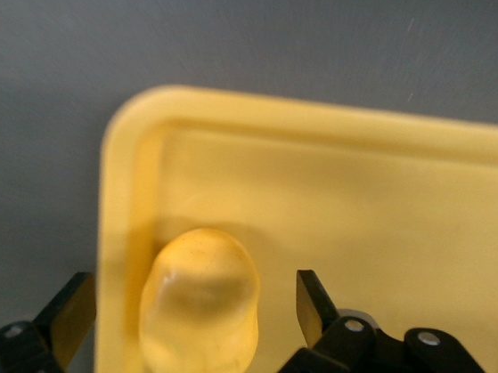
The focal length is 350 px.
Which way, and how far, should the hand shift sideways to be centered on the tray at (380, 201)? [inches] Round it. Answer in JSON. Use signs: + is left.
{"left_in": -4}
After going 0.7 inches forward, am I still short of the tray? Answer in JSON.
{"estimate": true}
